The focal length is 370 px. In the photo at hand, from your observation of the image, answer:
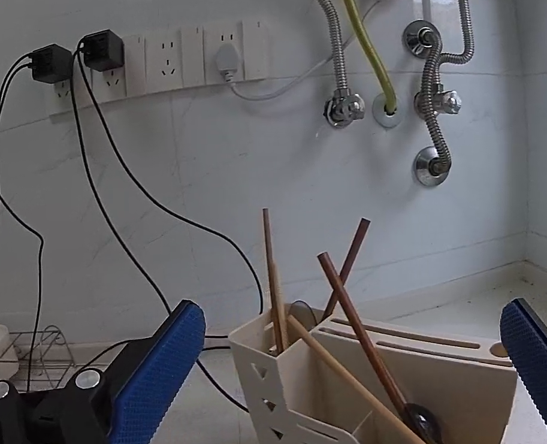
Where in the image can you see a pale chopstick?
(367, 395)

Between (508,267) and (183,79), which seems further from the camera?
(508,267)

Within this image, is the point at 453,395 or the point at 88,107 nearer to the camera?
the point at 453,395

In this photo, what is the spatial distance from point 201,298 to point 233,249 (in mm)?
96

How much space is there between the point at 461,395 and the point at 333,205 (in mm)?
372

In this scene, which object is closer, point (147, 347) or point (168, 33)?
point (147, 347)

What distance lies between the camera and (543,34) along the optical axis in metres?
0.44

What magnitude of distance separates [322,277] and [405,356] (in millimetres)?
343

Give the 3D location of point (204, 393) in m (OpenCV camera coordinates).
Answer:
(-0.106, 0.235, 0.468)

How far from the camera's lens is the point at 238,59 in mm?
461

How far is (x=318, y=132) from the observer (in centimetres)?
51.7

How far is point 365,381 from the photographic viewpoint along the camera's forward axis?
25.2 cm

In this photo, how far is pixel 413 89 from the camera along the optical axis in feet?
1.68

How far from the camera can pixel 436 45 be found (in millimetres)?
432

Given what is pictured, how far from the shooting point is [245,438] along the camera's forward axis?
373 mm

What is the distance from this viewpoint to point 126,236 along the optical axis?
20.79 inches

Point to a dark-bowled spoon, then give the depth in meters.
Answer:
[423, 425], 0.204 meters

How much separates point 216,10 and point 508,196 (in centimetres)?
58.9

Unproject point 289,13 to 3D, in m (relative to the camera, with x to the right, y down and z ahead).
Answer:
(0.011, -0.299, 0.472)
